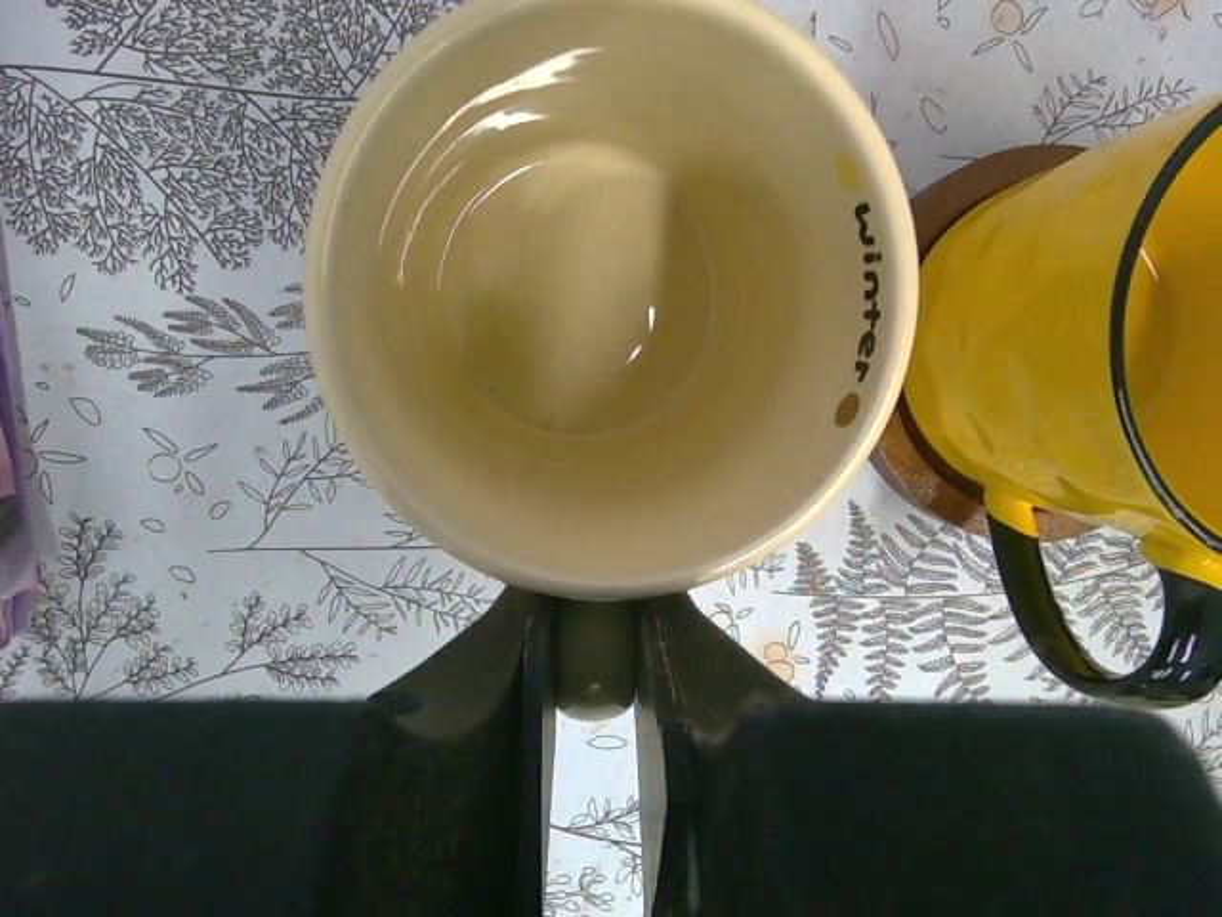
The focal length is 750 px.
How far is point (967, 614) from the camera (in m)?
0.22
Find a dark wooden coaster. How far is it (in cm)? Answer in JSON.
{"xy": [905, 459], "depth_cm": 20.4}
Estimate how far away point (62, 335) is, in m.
0.19
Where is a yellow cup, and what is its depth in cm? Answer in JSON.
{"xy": [1062, 383], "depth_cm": 13.2}
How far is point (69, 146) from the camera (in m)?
0.18
